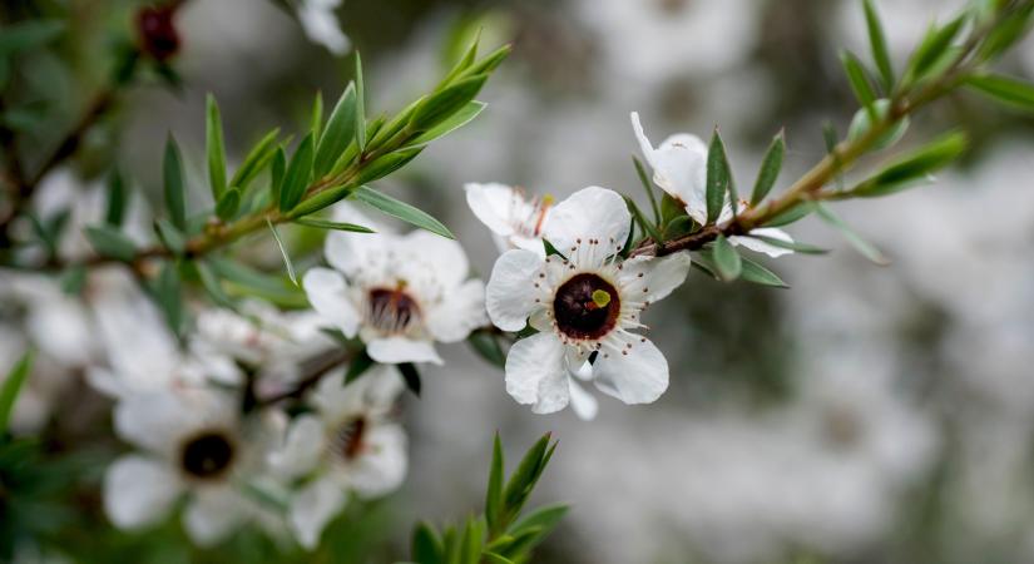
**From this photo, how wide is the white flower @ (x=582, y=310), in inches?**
0.6 in.

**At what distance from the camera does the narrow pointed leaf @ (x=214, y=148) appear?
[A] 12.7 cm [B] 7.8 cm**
A

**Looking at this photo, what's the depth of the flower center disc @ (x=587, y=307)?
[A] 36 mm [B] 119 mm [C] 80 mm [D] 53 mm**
B

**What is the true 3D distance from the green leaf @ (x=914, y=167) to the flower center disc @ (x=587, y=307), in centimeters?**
2.6 cm.

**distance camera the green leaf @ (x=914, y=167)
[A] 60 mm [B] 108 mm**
B

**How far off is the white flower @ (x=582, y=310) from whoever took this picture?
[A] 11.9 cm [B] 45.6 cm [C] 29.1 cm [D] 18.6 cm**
A

